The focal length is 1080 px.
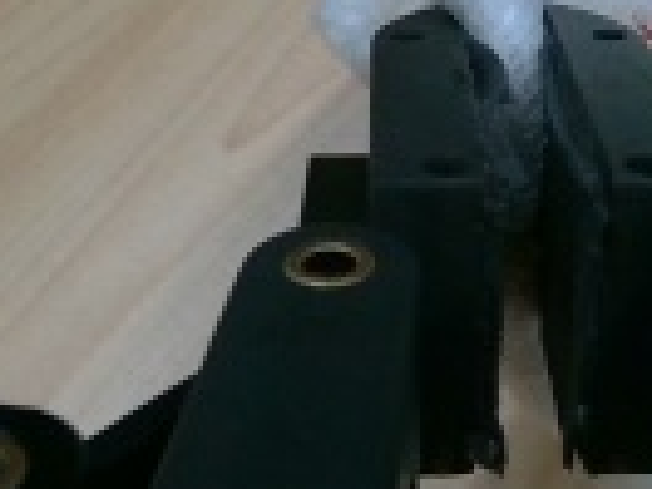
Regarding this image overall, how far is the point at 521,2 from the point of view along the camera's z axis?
0.097m

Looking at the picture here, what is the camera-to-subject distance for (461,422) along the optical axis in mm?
87

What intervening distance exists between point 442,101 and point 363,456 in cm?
3.8

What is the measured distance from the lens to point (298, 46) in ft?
0.724

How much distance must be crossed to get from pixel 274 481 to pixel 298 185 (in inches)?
5.84

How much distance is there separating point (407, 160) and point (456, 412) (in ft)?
0.068

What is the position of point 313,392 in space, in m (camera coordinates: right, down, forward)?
(-0.001, 0.008, 0.064)

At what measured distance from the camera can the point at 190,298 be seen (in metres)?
0.197

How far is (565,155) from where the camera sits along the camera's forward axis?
0.294 ft

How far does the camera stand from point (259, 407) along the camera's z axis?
63 mm

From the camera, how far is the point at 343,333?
68 millimetres

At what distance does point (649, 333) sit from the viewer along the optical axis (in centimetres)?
8.1

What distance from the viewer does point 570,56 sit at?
0.092 metres

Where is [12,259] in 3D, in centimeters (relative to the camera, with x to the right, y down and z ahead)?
(-5.7, 0.2, 20.6)

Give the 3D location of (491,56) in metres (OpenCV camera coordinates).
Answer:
(0.016, -0.018, 0.098)
